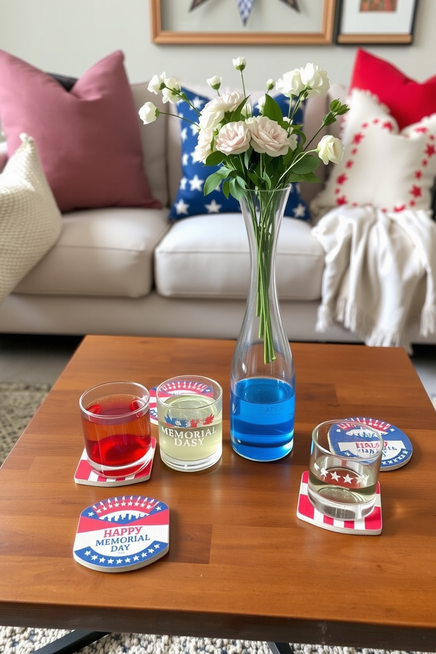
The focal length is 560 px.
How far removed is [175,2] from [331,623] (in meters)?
2.64

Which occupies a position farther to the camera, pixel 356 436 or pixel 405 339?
pixel 405 339

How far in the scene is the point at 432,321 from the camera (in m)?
1.74

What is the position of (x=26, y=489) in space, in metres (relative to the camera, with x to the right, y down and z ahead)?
(-0.26, 0.22, 0.76)

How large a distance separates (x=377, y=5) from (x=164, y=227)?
1480 millimetres

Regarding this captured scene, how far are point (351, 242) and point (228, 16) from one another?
1402mm

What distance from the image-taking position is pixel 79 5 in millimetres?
2562

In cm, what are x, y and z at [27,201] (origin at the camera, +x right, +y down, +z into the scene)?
(-57, -37, 166)

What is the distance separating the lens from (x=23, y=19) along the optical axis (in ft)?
8.55

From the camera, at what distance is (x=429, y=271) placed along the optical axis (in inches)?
67.1

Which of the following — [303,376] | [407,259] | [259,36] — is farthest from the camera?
[259,36]

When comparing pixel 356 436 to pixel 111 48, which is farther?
pixel 111 48

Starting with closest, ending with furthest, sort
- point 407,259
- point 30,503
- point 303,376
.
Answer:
point 30,503 → point 303,376 → point 407,259

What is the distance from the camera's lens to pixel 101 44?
8.61 ft

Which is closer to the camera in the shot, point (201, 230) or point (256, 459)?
point (256, 459)

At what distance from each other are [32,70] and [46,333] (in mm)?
920

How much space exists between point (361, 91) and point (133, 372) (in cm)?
156

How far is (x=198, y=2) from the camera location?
2494mm

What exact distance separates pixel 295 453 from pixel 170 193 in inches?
66.6

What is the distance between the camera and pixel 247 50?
2586 millimetres

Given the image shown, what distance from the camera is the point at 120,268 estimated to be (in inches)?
68.9

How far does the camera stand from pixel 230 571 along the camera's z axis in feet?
2.05

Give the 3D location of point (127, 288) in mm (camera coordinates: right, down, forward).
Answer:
(-288, -123, 1781)
